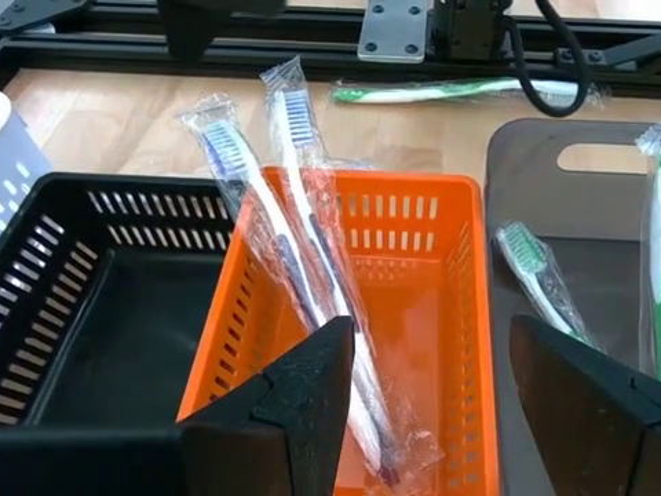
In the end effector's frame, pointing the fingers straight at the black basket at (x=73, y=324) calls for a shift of 18 cm to the left and 6 cm down.
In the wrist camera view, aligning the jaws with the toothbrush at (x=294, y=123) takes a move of 6 cm to the left and 4 cm up.
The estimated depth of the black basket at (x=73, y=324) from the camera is 23 cm.
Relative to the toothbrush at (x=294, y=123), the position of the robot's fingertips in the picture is lower.
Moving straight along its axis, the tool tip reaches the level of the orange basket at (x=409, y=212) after 13 cm.
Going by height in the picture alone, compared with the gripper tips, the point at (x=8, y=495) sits lower.
